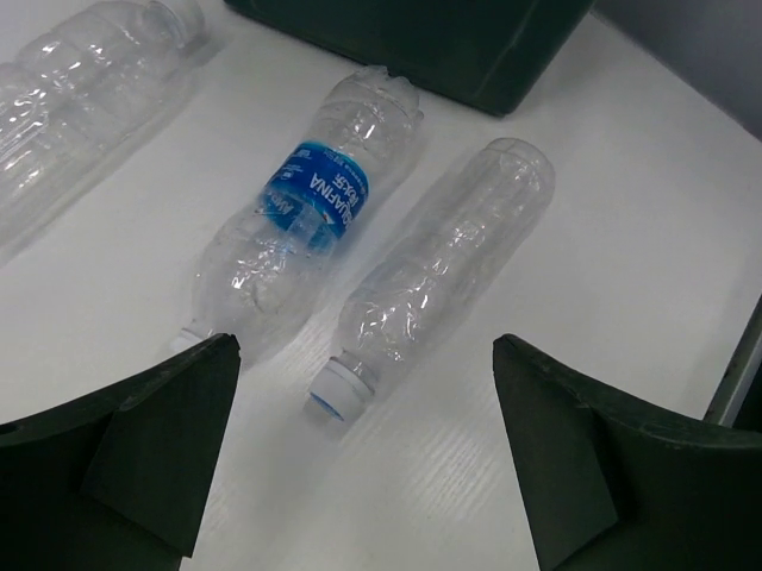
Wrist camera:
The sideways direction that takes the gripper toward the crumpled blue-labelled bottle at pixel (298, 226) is left.
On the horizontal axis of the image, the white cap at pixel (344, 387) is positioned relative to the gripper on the left.
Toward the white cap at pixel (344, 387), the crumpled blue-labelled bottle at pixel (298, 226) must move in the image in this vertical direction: down.
